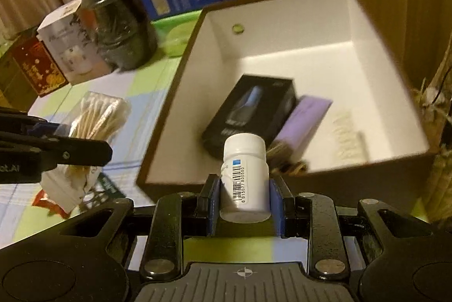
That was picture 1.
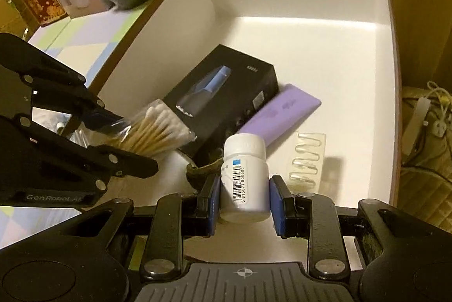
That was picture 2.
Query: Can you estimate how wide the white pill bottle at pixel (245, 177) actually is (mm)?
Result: 23 millimeters.
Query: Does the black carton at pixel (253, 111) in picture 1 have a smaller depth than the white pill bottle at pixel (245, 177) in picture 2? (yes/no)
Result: No.
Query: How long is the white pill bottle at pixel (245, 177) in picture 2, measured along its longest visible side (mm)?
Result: 45 millimeters.
